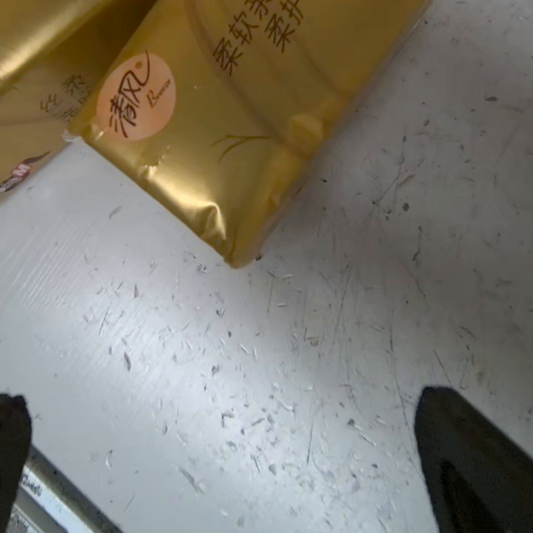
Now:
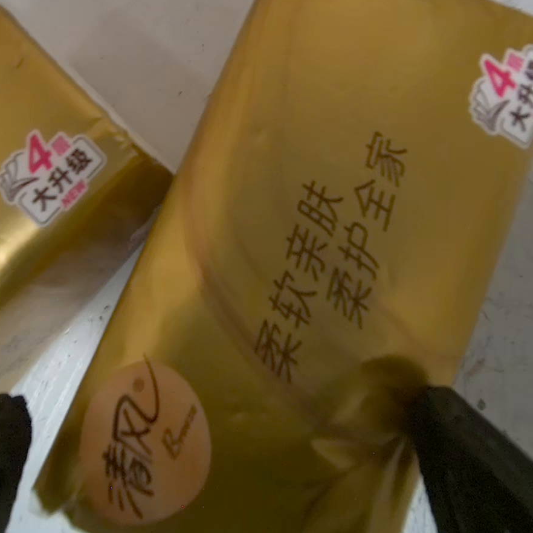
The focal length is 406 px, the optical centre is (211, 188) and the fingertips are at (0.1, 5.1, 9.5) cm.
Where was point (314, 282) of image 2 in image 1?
[259, 20]
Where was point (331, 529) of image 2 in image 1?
[241, 166]
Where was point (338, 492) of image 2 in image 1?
[249, 146]
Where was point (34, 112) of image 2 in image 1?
out of view
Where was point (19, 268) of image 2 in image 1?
[87, 6]
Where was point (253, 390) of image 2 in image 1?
[207, 75]
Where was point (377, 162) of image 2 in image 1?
out of view
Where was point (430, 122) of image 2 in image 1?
out of view
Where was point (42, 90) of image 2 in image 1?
out of view
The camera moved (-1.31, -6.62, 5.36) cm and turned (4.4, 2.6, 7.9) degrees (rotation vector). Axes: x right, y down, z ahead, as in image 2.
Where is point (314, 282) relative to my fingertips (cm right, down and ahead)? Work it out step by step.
Same point in image 1: (259, 20)
Lens distortion: small, but non-square pixels can throw off triangulation
Depth by eye ≈ 9.6 cm
Right of the camera = (x - centre x) · depth / focal length = (314 - 211) · 9.6 / 406 = 2.4 cm
Down from the camera = (y - centre y) · depth / focal length = (282 - 188) · 9.6 / 406 = 2.2 cm
From the fingertips = (right, down, depth) - fingertips = (2.4, 2.2, 9.6) - (0.1, 5.1, 9.5) = (2.3, -2.9, 0.1) cm
If I closed now, would that point be between the fingertips? no
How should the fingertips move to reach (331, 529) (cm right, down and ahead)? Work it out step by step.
Same point in image 1: (241, 166)
Lens distortion: small
Corrected for the turn = (241, 166) rotated by (-4.4, -2.6, -7.9) degrees = (221, 194)
Shift in y = 194 - 529 = -335 px
Pixels from centre = 194 - 188 = 6 px
Depth = (focal length · move down - pixels from centre · move ahead) / shift = (406 · (-6.62) - 6 · 5.36) / (-335) = (-2687.72 - 32.16) / (-335) = -2719.88 / (-335) = 8.1 cm
Right of the camera ≈ 2.4 cm
Down from the camera ≈ 6.4 cm
From the fingertips = (right, down, depth) - fingertips = (2.4, 6.4, 8.1) - (0.1, 5.1, 9.5) = (2.3, 1.3, -1.4) cm
If I closed now, would that point be between the fingertips? maybe
